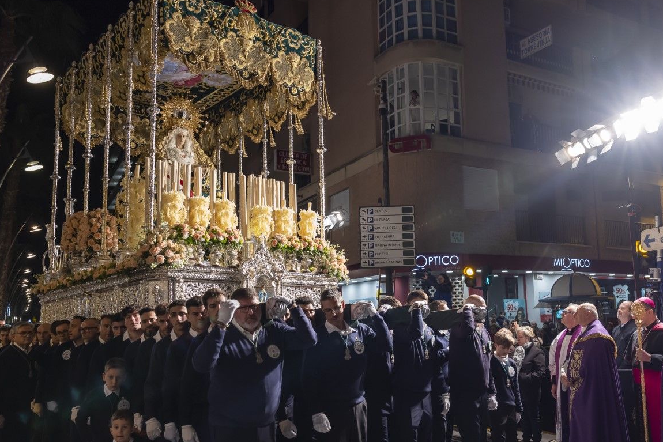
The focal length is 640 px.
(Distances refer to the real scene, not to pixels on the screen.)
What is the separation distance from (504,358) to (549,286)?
51.1 feet

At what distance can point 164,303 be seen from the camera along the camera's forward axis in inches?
359

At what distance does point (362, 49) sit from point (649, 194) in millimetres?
13473

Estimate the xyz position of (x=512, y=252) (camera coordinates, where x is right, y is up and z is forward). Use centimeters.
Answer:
(614, -107, 2113)

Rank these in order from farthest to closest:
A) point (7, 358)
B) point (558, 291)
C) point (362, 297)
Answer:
point (362, 297)
point (558, 291)
point (7, 358)

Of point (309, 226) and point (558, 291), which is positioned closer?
point (309, 226)

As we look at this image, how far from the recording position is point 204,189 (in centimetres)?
1298

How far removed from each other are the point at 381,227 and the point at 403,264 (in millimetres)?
960

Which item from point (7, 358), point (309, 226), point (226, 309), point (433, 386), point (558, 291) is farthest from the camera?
point (558, 291)

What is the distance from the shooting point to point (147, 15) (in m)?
10.7

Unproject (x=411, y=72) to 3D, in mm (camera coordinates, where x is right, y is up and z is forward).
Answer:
(2608, 4798, 20800)

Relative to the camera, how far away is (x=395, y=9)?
70.7 feet

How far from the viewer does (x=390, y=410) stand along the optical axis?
251 inches

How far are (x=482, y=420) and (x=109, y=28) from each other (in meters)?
9.49

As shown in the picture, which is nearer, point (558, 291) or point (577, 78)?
point (558, 291)

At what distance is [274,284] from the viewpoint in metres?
10.4

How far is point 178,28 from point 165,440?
714 cm

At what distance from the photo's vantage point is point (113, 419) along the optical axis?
531 centimetres

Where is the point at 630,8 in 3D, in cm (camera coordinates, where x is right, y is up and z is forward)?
(1270, 901, 2675)

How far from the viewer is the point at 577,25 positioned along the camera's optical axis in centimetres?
2524

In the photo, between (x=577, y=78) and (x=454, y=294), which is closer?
(x=454, y=294)

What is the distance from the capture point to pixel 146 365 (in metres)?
6.39

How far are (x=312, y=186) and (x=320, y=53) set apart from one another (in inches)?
492
